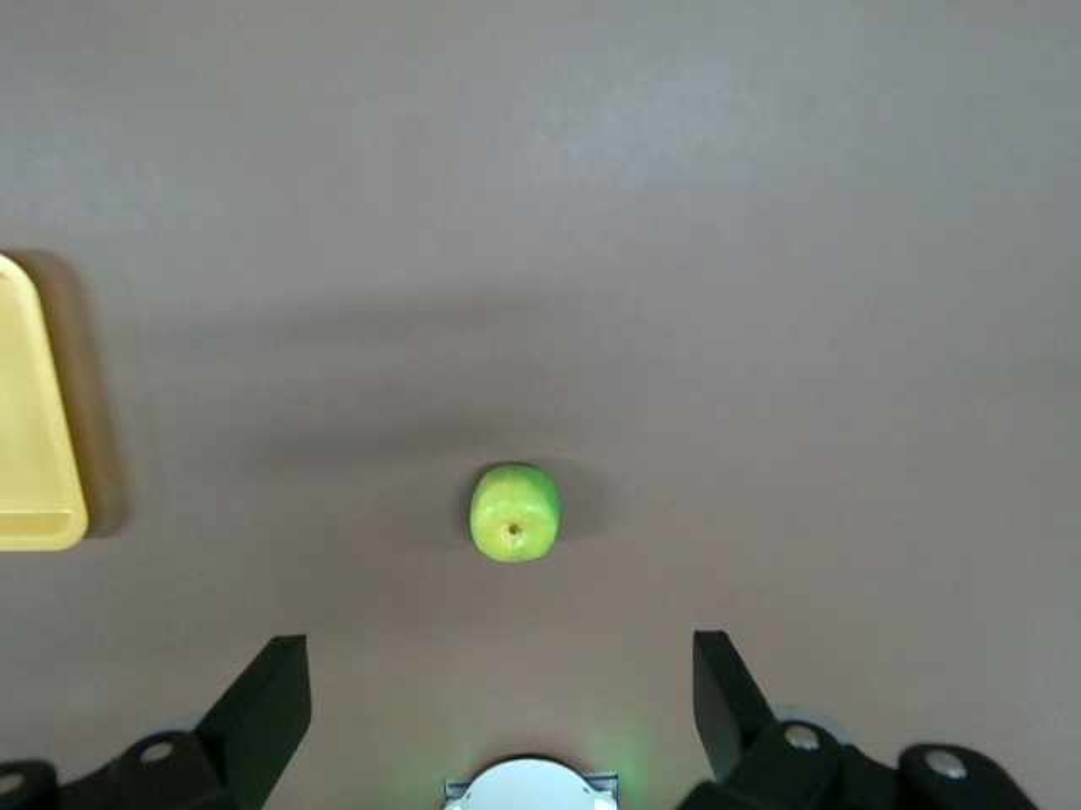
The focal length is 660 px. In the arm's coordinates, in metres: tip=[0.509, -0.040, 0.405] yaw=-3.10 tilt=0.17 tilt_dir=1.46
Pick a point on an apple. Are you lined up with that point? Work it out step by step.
Apple: at (516, 512)
Going straight down, the gripper lands at: (539, 342)
Gap right in the picture ≈ -0.019 m
Gap up in the picture ≈ -0.129 m
Picture right, in the arm's axes = (cos(yaw), sin(yaw)) = (cos(-3.10), sin(-3.10)) = (-0.999, -0.042)
Picture up, in the arm's axes = (-sin(yaw), cos(yaw)) = (0.042, -0.999)
Move = gap right × picture right + gap up × picture up = -0.019 × (-0.999, -0.042) + (-0.129) × (0.042, -0.999) = (0.014, 0.130) m
Goal = tip + move = (0.509, -0.040) + (0.014, 0.130) = (0.523, 0.090) m
Length of the move = √(0.014² + 0.130²) = 0.131 m
Lined up (within 0.02 m)? 0.131 ≥ 0.02, so no
